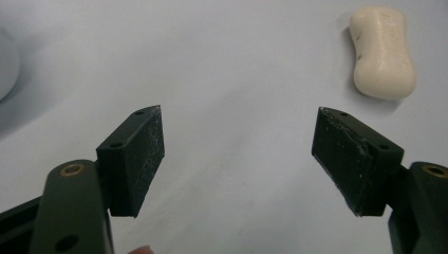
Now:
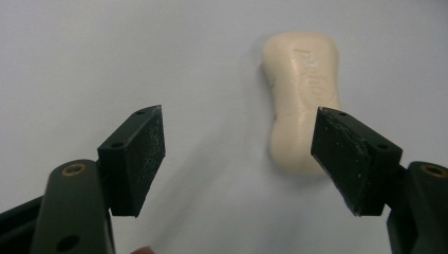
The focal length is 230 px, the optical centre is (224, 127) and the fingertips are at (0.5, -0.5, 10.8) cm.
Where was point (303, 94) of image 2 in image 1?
[385, 40]
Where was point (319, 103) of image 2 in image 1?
[395, 47]
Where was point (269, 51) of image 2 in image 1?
[359, 15]
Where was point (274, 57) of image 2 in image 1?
[363, 18]
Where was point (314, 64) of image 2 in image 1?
[392, 23]
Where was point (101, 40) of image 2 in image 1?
out of view
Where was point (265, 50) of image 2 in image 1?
[355, 15]
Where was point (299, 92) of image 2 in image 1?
[382, 38]
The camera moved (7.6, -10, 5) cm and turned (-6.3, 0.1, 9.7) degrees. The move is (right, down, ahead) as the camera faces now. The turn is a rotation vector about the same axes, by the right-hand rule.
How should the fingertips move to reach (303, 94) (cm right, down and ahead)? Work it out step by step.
Match in image 1: (385, 40)
Lens distortion: small
Without the rotation = (385, 40) rotated by (6.3, -0.1, -9.7) degrees = (373, -18)
Parallax in y = -18 - 94 = -112 px
Pixels from centre = -18 - 127 = -145 px
Depth = (focal length × move down - pixels from centre × move ahead) / parallax = (230 × (-10) - (-145) × 5) / (-112) = (-2300 - (-725)) / (-112) = -1575 / (-112) = 14.1 cm
Right of the camera = (x - centre x) × depth / focal length = (303 - 224) × 14.1 / 230 = 4.8 cm
Down from the camera = (y - centre y) × depth / focal length = (94 - 127) × 14.1 / 230 = -2.0 cm
Offset = (right, down, depth) - fingertips = (4.8, -2.0, 14.1) - (0.5, -0.5, 10.8) = (4.3, -1.5, 3.3) cm
Between the fingers? no
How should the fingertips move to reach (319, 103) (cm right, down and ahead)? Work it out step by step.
Match in image 1: (395, 47)
Lens distortion: small
Without the rotation = (395, 47) rotated by (6.3, -0.1, -9.7) degrees = (385, -12)
Parallax in y = -12 - 103 = -115 px
Pixels from centre = -12 - 127 = -139 px
Depth = (focal length × move down - pixels from centre × move ahead) / parallax = (230 × (-10) - (-139) × 5) / (-115) = (-2300 - (-695)) / (-115) = -1605 / (-115) = 14.0 cm
Right of the camera = (x - centre x) × depth / focal length = (319 - 224) × 14.0 / 230 = 5.8 cm
Down from the camera = (y - centre y) × depth / focal length = (103 - 127) × 14.0 / 230 = -1.5 cm
Offset = (right, down, depth) - fingertips = (5.8, -1.5, 14.0) - (0.5, -0.5, 10.8) = (5.3, -1.0, 3.2) cm
Between the fingers? no
